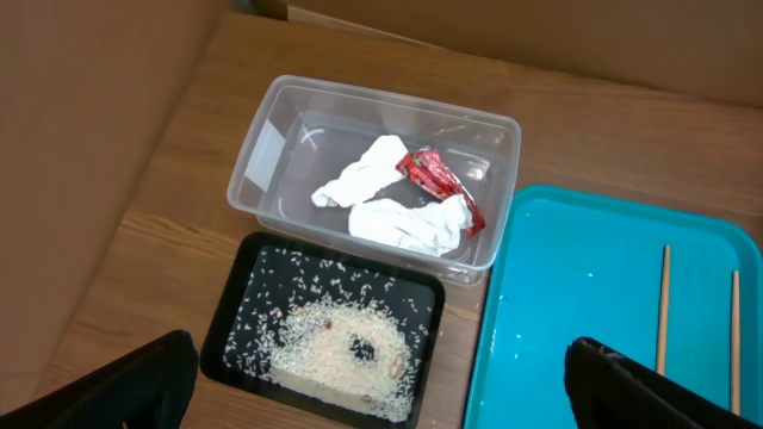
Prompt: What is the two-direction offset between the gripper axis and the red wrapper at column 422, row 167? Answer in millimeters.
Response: You'd move 51 millimeters right and 97 millimeters down.

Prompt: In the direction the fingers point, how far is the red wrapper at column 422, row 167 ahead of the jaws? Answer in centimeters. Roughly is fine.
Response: It's 42 centimeters.

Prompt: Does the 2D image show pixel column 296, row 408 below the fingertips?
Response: Yes.

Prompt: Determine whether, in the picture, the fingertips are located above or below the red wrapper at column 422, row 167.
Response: The fingertips appear below the red wrapper at column 422, row 167 in the picture.

